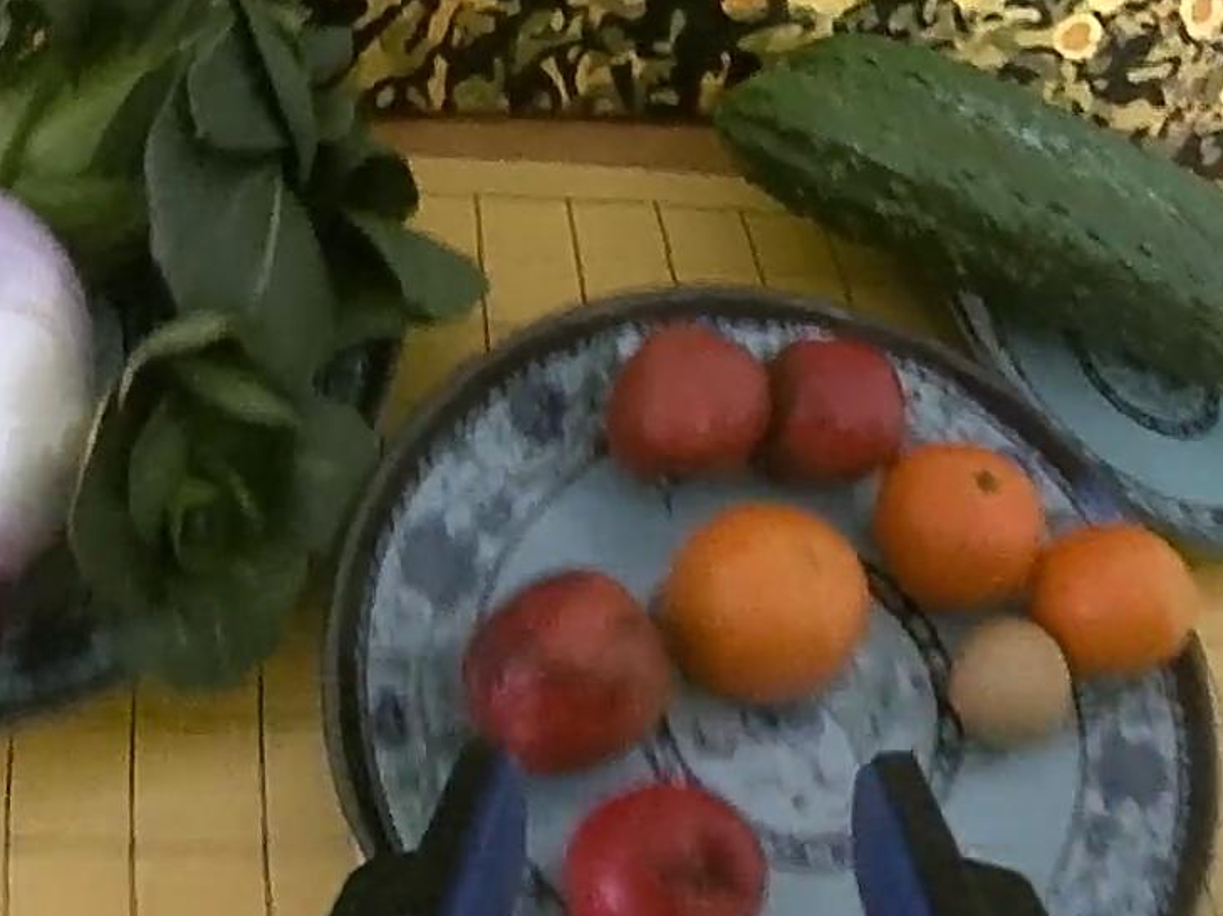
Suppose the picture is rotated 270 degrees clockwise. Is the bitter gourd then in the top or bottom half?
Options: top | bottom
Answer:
top
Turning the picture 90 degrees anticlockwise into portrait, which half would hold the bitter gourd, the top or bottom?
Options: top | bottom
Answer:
top
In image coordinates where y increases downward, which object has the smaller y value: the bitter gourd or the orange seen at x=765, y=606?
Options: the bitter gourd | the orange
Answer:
the bitter gourd
